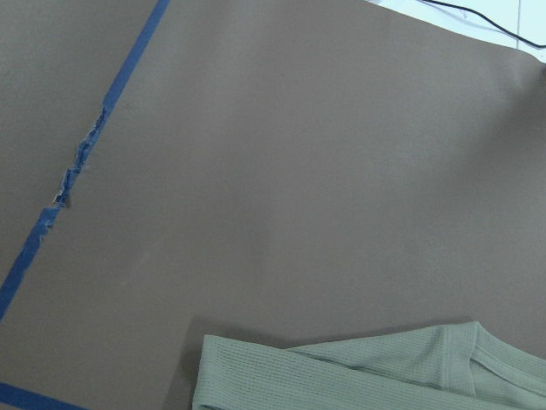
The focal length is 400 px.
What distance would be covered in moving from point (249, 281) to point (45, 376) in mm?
137

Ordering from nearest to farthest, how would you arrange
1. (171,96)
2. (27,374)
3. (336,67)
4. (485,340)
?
(27,374)
(485,340)
(171,96)
(336,67)

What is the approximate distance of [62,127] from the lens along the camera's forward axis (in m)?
0.303

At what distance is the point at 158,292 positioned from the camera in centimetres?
27.1

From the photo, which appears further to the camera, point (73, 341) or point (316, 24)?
point (316, 24)

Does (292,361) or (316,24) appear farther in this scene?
(316,24)

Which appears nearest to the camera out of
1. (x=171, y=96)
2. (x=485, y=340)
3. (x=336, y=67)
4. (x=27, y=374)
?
(x=27, y=374)

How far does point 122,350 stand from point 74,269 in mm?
63

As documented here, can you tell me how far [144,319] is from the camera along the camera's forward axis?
0.264 metres

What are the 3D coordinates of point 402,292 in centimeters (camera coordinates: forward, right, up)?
(29.7, 9.5, -6.5)

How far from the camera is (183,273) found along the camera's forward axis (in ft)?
0.913

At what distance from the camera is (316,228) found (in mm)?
305

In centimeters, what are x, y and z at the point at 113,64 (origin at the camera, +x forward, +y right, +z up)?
(32.9, -13.0, 11.4)

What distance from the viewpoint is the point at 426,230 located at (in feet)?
1.044

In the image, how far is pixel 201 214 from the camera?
29.5 centimetres

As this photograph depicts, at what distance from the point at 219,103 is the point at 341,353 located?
0.212 metres

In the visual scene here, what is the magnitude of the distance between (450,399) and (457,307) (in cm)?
6.3

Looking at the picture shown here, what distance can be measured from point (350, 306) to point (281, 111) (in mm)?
165

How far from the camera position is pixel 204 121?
0.323 metres

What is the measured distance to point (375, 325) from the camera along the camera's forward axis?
28.6 cm

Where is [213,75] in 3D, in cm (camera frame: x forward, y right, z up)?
(33.9, -5.0, 10.8)

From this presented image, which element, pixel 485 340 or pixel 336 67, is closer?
pixel 485 340
